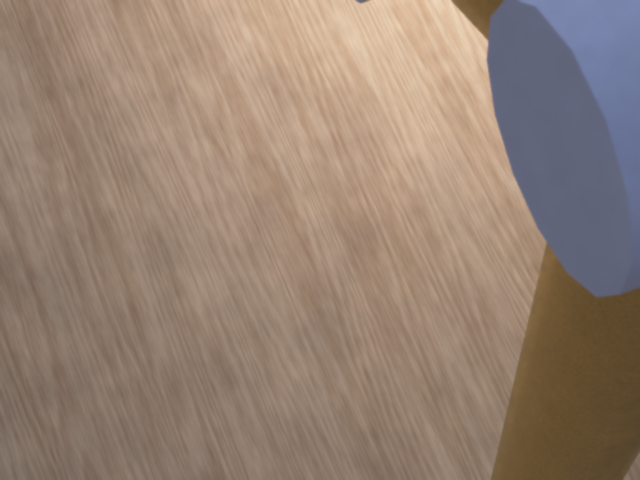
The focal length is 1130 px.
### Pixel (537, 166) — depth?
Options: 52.2 centimetres | 30.3 centimetres
30.3 centimetres

### Please compute the straight-line distance between pixel (438, 313) and pixel (602, 301).
Options: 103.9 centimetres | 63.1 centimetres
63.1 centimetres

### Can you tell how far pixel (538, 13) is from the camera?
Options: 26.3 centimetres | 17.3 centimetres
26.3 centimetres

### Tell me how far it is between pixel (193, 354) and pixel (537, 166).
Options: 69.1 centimetres | 27.9 centimetres | 43.9 centimetres | 108.7 centimetres
69.1 centimetres

### Find the depth of pixel (176, 411).
Options: 94.8 centimetres | 48.1 centimetres | 186.8 centimetres | 367.8 centimetres
94.8 centimetres

